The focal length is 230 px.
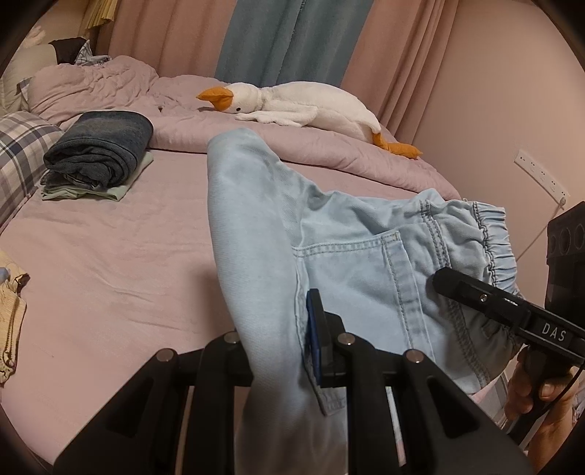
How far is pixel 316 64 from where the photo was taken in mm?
950

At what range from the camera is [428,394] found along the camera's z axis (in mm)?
48

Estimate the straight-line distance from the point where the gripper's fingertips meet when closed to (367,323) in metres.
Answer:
0.06

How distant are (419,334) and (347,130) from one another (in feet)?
2.38

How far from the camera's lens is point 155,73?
0.72 metres

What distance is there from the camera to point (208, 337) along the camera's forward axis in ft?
0.66

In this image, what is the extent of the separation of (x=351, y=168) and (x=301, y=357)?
1.925 ft

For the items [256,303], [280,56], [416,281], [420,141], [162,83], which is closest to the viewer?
[256,303]

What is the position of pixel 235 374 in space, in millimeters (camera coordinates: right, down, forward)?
(-22, 50, 72)

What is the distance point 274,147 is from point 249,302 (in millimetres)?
495

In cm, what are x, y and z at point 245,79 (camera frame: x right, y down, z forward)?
(-25.2, -85.9, 95.8)

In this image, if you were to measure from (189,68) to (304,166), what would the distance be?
36.14 inches

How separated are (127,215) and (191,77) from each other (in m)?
0.90

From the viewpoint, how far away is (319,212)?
18.5 centimetres

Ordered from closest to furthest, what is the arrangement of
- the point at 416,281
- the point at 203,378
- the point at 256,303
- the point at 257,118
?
1. the point at 203,378
2. the point at 256,303
3. the point at 416,281
4. the point at 257,118

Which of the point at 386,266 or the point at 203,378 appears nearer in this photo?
the point at 203,378

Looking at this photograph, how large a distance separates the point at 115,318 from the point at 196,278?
112mm

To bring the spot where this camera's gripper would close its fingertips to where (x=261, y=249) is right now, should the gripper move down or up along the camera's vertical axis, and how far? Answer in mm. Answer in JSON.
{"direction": "up", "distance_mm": 31}

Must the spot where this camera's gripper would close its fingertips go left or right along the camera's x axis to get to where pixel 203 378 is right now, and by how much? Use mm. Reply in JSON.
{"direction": "left", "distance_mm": 29}

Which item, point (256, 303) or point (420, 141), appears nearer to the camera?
point (256, 303)

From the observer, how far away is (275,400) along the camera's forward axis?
0.08m

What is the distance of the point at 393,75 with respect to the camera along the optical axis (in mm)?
1000

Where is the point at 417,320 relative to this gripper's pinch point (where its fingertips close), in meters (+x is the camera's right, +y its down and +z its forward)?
(0.100, 0.029, 0.023)

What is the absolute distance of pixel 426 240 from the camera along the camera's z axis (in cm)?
17.3

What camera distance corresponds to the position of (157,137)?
16.43 inches

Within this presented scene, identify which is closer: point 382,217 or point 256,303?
point 256,303

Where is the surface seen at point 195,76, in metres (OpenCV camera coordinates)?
(-0.459, -0.775, 0.774)
